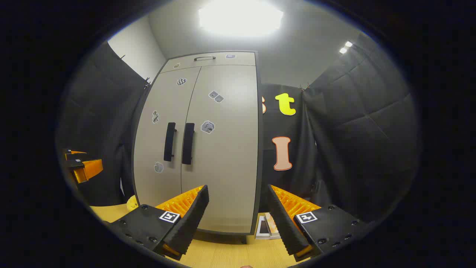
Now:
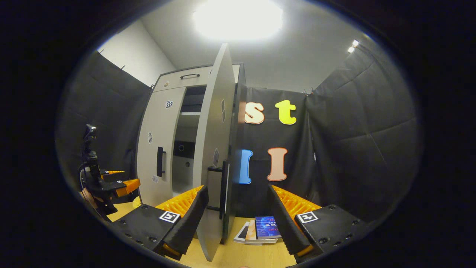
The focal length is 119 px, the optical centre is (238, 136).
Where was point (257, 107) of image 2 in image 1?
hidden
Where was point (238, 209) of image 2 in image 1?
hidden
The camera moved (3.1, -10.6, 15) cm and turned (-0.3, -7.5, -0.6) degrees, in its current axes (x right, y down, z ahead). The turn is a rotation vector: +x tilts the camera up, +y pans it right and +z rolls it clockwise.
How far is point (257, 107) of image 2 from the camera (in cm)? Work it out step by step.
In image 1: hidden, so can't triangulate
Estimated depth ≈ 102.3 cm
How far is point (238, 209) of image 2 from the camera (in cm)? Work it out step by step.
In image 1: hidden, so can't triangulate
Estimated depth ≈ 80.7 cm
